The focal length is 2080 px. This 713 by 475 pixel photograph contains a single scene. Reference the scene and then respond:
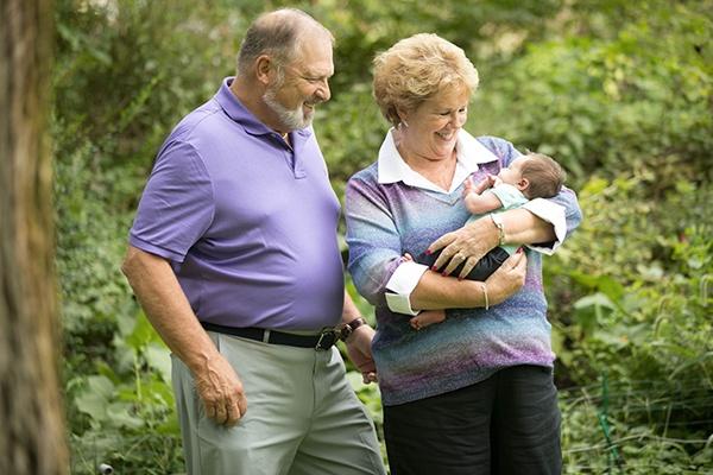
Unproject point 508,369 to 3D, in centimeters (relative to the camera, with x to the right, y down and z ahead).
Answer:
(39, 34, 537)

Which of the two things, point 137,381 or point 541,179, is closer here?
point 541,179

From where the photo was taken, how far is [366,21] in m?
18.9

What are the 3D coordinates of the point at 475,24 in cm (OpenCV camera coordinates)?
(111, -198, 1931)

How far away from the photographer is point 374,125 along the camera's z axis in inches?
547

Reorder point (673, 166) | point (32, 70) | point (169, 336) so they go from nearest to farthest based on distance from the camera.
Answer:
point (32, 70) → point (169, 336) → point (673, 166)

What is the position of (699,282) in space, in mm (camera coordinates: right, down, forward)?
(1411, 183, 8563)

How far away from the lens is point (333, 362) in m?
5.84

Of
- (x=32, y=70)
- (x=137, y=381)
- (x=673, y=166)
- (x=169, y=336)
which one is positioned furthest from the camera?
(x=673, y=166)

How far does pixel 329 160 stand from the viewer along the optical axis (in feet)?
42.1

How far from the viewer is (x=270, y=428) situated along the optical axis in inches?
213

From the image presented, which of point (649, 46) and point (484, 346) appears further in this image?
point (649, 46)

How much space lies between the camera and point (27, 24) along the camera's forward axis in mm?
2955

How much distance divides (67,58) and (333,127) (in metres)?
2.33

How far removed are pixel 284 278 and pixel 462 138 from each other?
644 millimetres

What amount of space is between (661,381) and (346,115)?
6272 mm

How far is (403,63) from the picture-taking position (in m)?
5.33

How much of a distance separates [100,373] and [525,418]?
3.93 meters

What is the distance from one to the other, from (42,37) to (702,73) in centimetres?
818

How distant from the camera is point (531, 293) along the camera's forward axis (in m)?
5.47

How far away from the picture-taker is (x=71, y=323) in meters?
9.48

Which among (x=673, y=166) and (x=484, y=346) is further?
(x=673, y=166)

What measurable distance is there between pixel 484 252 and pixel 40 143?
231cm
